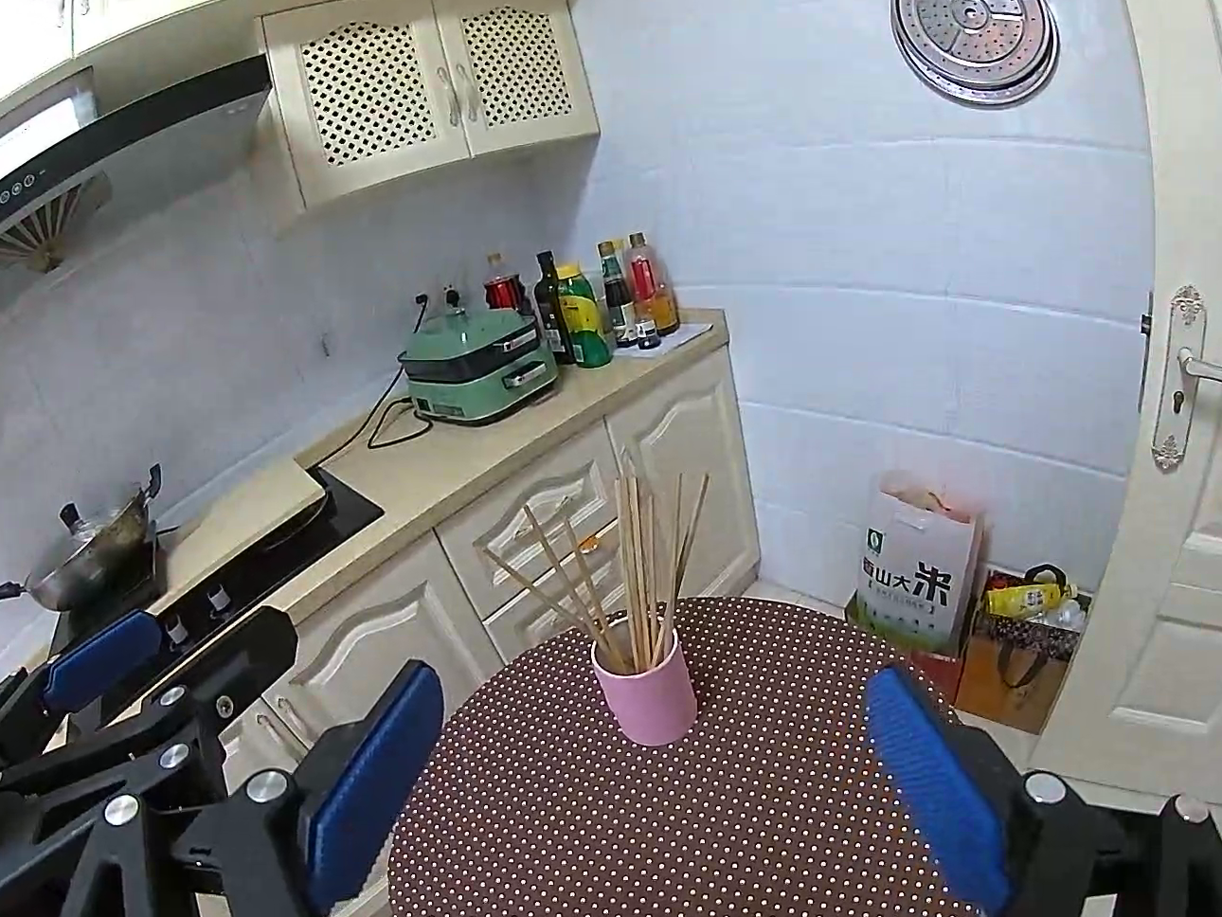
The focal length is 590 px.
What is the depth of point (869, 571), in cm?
113.2
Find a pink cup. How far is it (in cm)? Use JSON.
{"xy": [653, 706], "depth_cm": 47.6}
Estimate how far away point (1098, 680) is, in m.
0.741
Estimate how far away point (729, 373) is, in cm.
130.9
